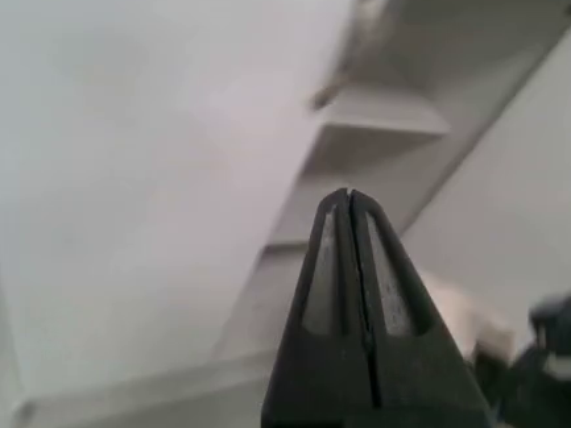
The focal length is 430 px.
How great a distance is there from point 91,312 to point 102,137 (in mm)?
145

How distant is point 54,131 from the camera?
221mm

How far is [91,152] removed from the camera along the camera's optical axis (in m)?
0.24

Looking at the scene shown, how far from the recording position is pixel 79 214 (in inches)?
10.14

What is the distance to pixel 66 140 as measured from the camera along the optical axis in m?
0.23

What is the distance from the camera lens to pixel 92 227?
268 mm

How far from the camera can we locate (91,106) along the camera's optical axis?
8.72 inches

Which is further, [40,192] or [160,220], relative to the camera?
[160,220]

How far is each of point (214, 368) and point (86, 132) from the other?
31.2 centimetres

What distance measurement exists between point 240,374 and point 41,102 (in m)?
0.39

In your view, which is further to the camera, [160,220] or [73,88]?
[160,220]

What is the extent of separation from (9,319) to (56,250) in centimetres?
6.2

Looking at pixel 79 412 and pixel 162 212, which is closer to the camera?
pixel 162 212

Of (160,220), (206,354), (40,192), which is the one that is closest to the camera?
(40,192)

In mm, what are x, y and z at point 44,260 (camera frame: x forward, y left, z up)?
(267, 145, -28)

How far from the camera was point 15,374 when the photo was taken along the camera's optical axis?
0.32 metres

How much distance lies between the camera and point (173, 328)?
378 millimetres

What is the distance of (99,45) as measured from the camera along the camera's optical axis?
205 mm

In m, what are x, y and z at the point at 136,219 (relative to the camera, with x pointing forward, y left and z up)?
(0.281, 0.095, -0.003)

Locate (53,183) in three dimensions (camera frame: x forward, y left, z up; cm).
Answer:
(23.8, 12.5, 1.6)

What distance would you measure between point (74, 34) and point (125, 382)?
0.31m

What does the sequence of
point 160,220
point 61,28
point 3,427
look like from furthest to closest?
1. point 3,427
2. point 160,220
3. point 61,28
